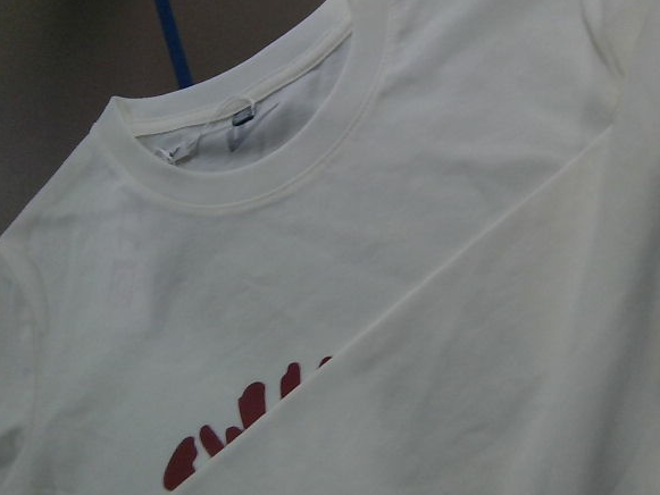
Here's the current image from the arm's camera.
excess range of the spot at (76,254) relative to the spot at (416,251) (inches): 2.9
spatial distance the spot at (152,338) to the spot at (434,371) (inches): 6.5
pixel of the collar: (258,179)
